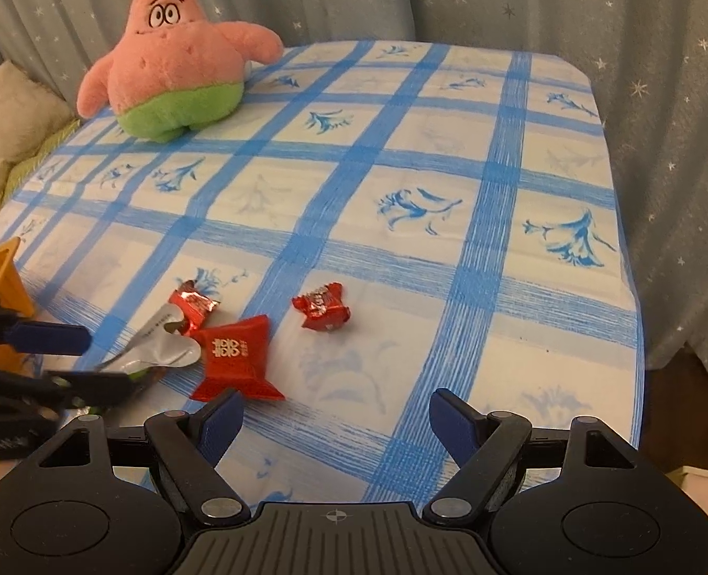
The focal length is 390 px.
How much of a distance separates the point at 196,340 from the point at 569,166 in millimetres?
308

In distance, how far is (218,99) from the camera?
1.274 feet

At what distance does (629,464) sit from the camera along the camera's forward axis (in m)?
0.062

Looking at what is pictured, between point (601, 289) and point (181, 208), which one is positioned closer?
point (601, 289)

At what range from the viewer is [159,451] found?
70 millimetres

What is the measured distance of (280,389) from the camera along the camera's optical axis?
20.7 cm

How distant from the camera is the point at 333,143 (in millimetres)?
345

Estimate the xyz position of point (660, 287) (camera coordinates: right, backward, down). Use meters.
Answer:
(0.718, -0.711, -0.007)

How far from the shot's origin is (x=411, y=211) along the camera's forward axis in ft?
0.890

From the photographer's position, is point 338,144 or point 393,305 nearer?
point 393,305

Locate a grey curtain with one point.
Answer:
(599, 7)

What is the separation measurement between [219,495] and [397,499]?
128 mm

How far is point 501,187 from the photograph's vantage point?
0.898ft

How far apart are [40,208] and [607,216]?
0.648 m

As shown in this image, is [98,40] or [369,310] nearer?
[369,310]

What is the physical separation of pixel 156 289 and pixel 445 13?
598mm

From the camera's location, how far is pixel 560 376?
0.183 metres

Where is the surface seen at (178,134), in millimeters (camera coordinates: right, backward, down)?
(-213, -423, -190)

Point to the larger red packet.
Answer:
(235,358)
